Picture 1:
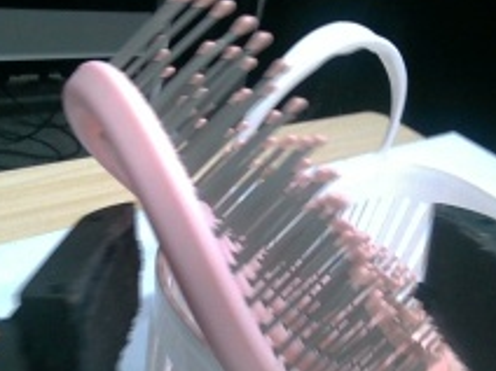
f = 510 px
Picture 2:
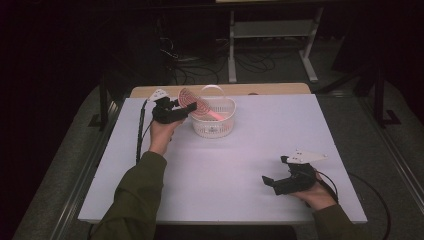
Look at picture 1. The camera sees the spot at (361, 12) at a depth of 4.7 feet.
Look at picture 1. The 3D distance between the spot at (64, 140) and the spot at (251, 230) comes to 5.6 feet.
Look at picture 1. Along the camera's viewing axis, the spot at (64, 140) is 5.5 feet out.
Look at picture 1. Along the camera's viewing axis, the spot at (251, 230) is 0.3 feet out.
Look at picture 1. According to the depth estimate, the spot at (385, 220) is 0.8 feet from the camera.
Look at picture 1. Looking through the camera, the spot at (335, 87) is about 5.3 feet away.
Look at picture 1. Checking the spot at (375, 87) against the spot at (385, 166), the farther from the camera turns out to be the spot at (375, 87).
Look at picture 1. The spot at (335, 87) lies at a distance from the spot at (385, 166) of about 4.7 feet.
